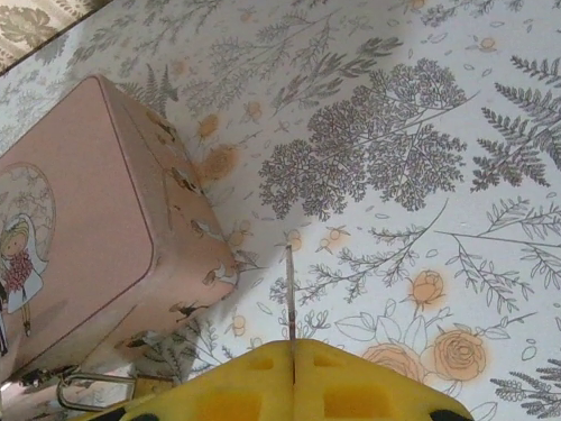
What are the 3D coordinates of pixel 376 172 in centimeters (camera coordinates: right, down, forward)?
(6.4, -2.5, 29.0)

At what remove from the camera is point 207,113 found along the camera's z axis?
37.7cm

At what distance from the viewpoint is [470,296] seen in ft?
0.80

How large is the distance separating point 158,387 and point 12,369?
93 millimetres

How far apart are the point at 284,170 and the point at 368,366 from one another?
253 millimetres

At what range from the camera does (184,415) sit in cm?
6.4

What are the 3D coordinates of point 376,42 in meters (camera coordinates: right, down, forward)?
(0.071, -0.124, 0.317)

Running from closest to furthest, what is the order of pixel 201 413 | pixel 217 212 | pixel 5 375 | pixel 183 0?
pixel 201 413 → pixel 5 375 → pixel 217 212 → pixel 183 0

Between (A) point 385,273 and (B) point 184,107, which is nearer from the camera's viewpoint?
(A) point 385,273

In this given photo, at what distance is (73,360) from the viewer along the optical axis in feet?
0.95

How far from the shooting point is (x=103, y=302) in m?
0.25

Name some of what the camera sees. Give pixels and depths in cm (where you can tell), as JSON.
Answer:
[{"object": "bench", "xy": [486, 95], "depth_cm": 26.9}, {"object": "thin flat metal key", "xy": [290, 292]}, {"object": "pink rectangular box", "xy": [60, 229], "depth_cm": 29.1}]

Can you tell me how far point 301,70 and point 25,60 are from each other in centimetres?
43.0

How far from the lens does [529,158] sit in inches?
9.77

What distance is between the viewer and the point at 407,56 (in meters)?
0.30

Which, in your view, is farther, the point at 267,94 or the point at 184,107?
the point at 184,107

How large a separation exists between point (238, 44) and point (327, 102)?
115 millimetres

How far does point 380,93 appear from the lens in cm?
30.4
